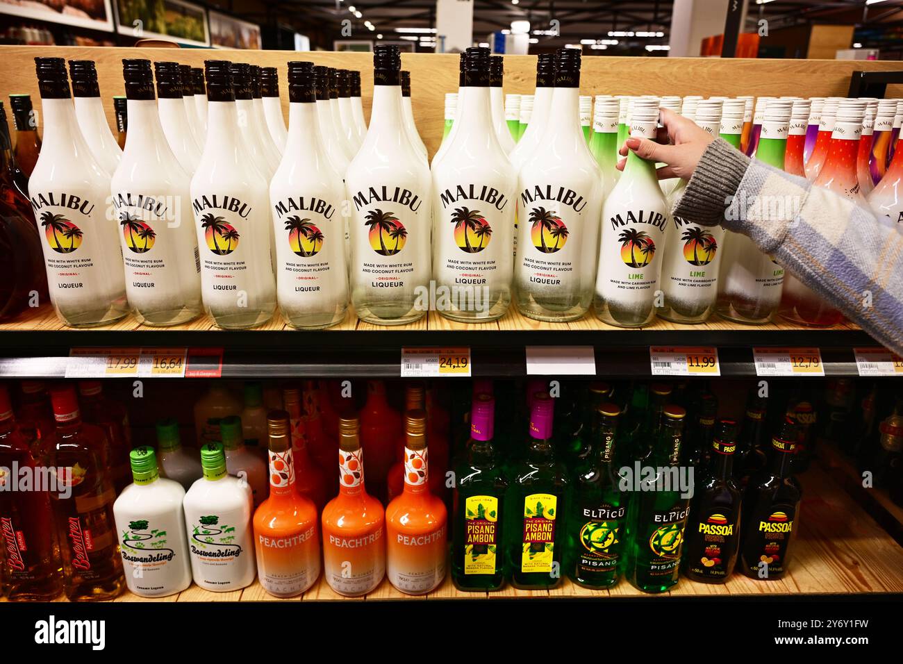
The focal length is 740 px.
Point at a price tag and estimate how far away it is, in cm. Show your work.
Location: (788, 361)
Edge pixels: (753, 359), (824, 365)
Span in pixels = √((824 − 753)² + (365 − 359)²) = 71 px
Physical span ≈ 8.3 cm
Depth = focal length × physical span / span in pixels = 740 × 8.3 / 71 = 86.5 cm
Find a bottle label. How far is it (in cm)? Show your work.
Location: (538, 533)
Edge pixels: (535, 571), (542, 493)
Span in pixels = √((542 − 535)² + (571 − 493)²) = 78 px
Physical span ≈ 10.4 cm
Depth = focal length × physical span / span in pixels = 740 × 10.4 / 78 = 98.7 cm
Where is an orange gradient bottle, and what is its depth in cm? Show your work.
Location: (416, 519)
Edge pixels: (416, 410), (416, 592)
Span in pixels = 592 − 410 = 182 px
Physical span ≈ 24.2 cm
Depth = focal length × physical span / span in pixels = 740 × 24.2 / 182 = 98.4 cm
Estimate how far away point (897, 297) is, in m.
0.783
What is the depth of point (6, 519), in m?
0.977
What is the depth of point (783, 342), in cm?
86.4
